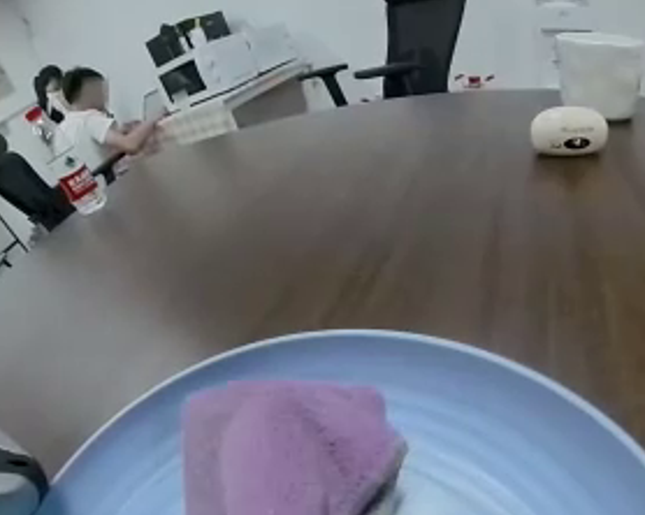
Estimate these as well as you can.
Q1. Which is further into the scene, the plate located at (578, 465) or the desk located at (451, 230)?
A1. desk

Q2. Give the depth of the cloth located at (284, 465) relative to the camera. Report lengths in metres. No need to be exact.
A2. 0.09

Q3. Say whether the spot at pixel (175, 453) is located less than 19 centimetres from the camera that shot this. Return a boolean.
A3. true

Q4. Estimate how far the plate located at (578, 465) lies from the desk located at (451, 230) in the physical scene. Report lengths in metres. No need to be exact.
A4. 0.18

